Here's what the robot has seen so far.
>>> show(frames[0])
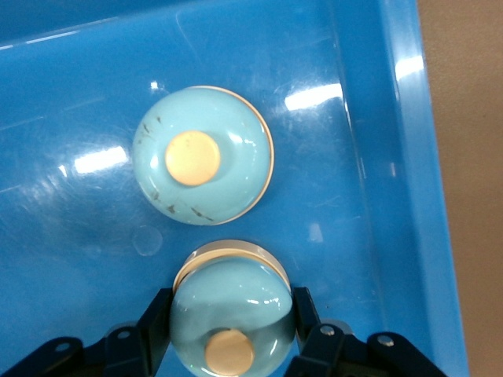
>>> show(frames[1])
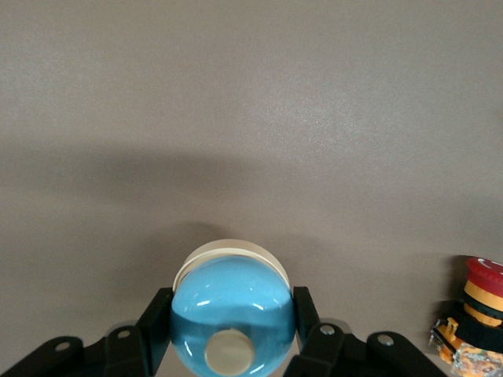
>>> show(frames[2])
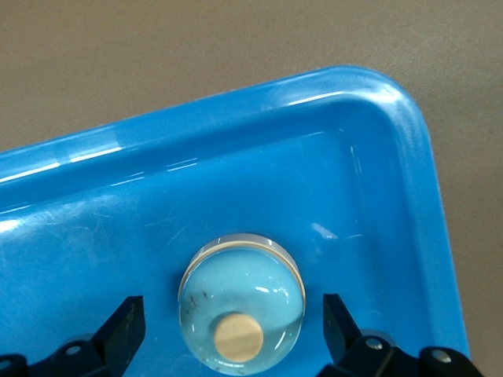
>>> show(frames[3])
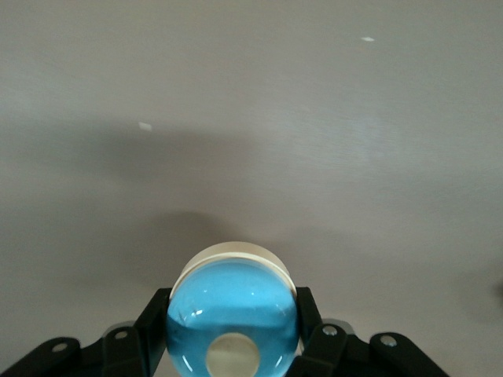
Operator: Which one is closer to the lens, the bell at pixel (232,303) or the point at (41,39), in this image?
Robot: The bell at pixel (232,303)
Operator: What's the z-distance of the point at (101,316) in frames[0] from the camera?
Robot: Roughly 6.4 in
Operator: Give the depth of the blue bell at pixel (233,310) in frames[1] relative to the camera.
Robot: Roughly 4.8 in
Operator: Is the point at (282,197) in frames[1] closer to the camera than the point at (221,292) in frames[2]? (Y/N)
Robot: N
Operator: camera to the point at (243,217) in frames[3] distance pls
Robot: Roughly 8.7 in
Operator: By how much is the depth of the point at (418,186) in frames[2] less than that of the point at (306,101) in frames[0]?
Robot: 0.9 in
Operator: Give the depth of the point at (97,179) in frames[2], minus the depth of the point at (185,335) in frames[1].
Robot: 1.0 in
